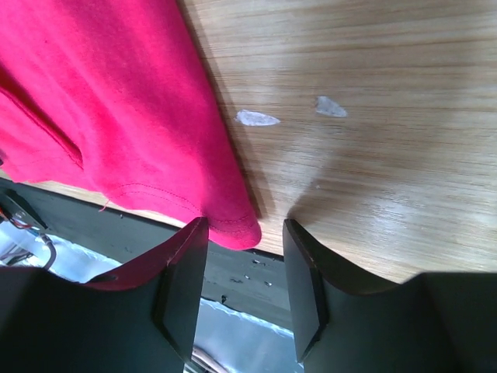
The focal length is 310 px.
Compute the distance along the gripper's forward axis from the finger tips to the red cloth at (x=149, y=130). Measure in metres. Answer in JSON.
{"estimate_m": 0.010}
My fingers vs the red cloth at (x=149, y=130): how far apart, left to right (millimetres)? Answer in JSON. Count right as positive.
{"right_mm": -36}
